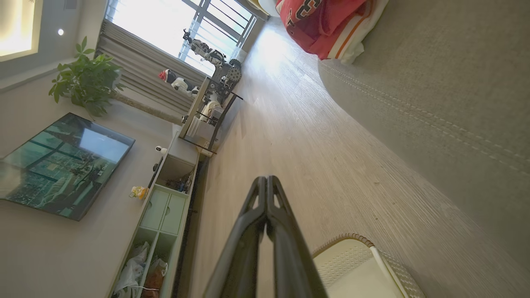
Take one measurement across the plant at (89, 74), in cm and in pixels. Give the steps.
True size ≈ 84.0 cm
Opposite edges: (73, 103), (102, 54)
Apparent size = sqrt((102 - 73)^2 + (103 - 54)^2) = 57 px
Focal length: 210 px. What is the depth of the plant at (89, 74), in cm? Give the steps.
Depth = focal length * true size / apparent size = 210 * 84.0 / 57 = 309.5 cm
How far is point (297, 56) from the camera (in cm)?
147.8
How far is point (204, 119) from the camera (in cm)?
280.0
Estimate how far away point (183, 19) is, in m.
3.43
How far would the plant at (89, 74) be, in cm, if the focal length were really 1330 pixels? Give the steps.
Depth = focal length * true size / apparent size = 1330 * 84.0 / 57 = 1960.0 cm
